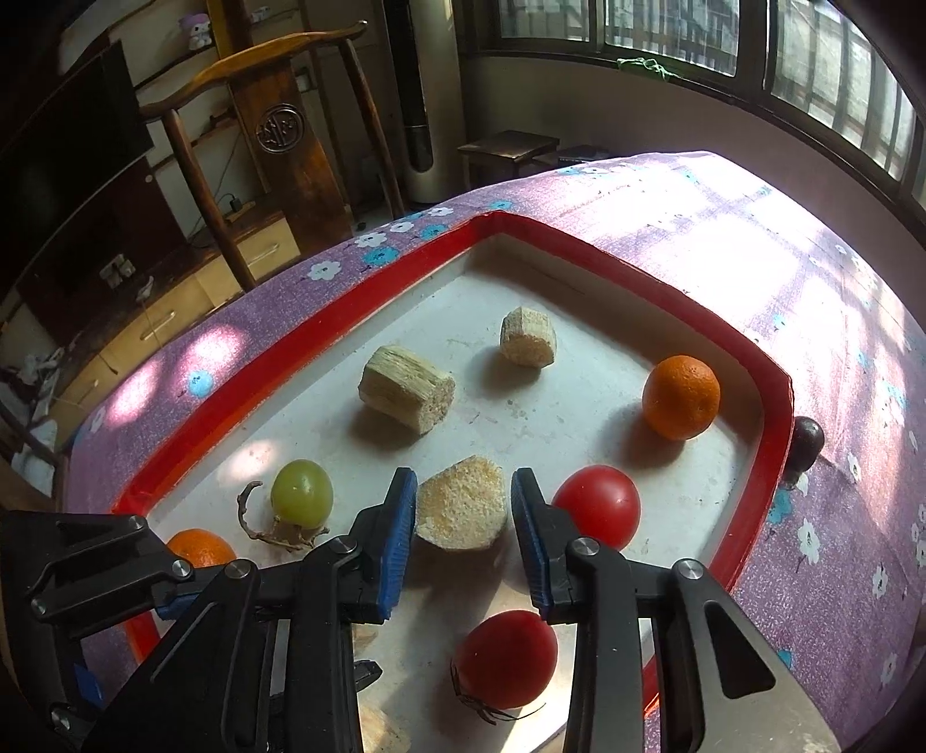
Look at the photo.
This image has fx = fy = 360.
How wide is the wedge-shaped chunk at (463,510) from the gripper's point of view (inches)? roughly 1.1 in
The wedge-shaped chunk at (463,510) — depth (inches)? roughly 3.9 in
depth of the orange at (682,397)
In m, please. roughly 0.120 m
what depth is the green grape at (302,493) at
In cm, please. roughly 11.7 cm
